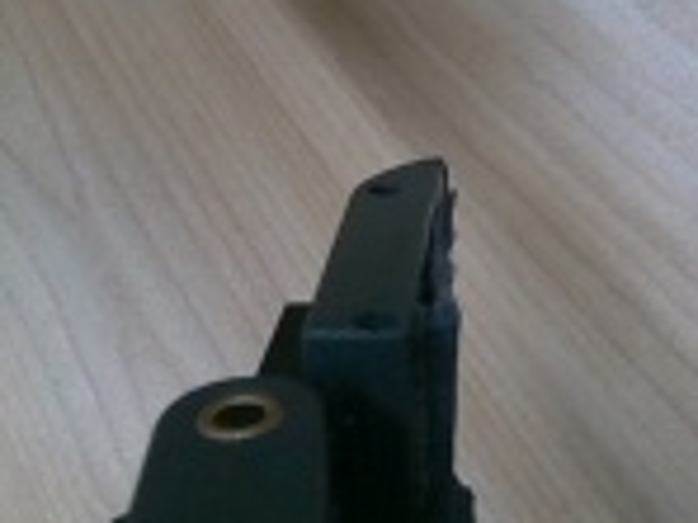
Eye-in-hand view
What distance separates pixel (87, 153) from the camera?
0.183 meters.
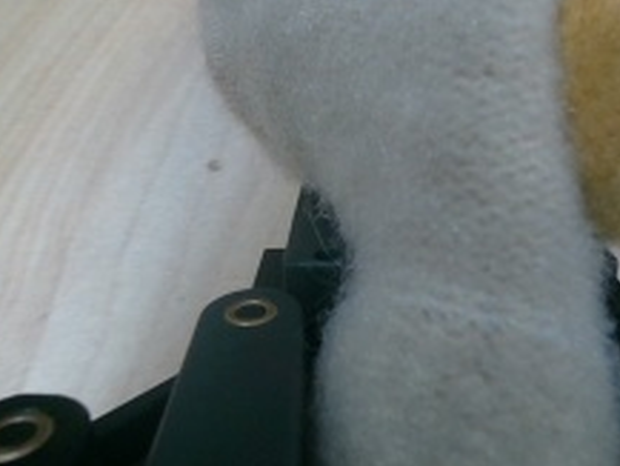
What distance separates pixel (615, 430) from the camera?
0.062 meters.
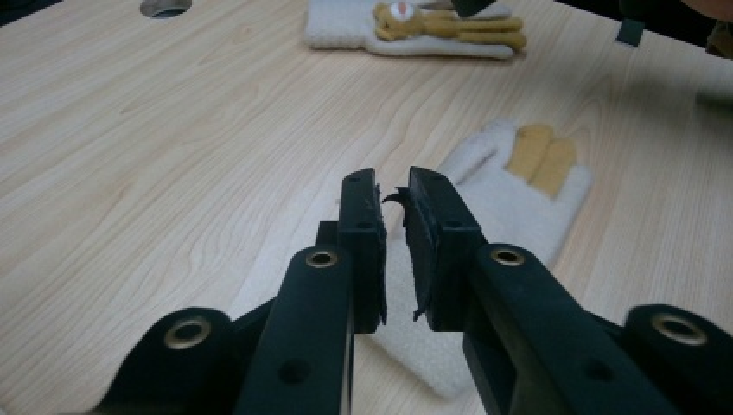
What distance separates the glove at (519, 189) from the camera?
0.232 meters.
